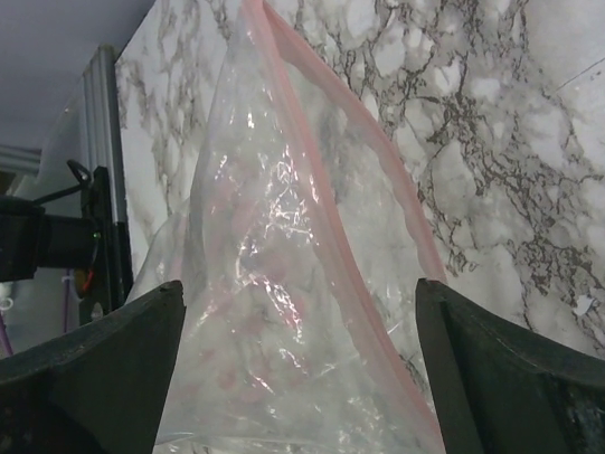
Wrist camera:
1. Which is farther away in this picture, point <438, 353> or point <46, 438>? Answer in JSON.
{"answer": "point <438, 353>"}
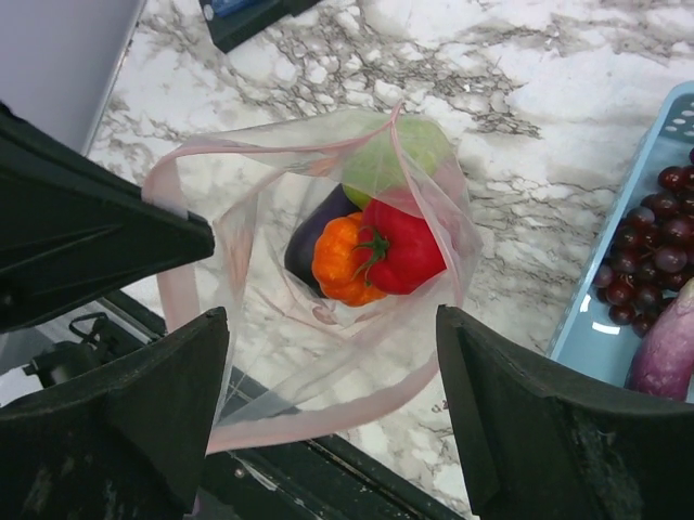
2. Which is farther away in this picture, point <21, 334> or point <551, 242>? Answer in JSON.
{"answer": "point <21, 334>"}
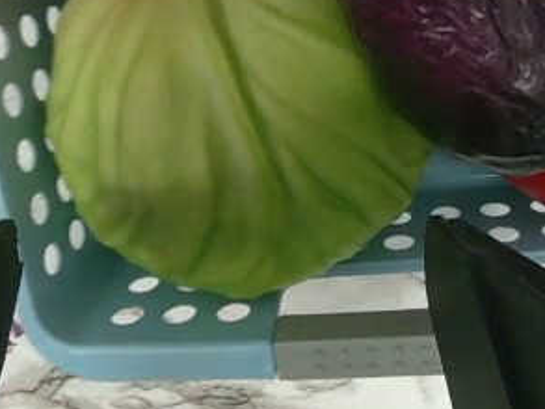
3. Which is farther away in this picture, point <430, 171> or point <281, 257>? Answer in JSON.
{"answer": "point <430, 171>"}
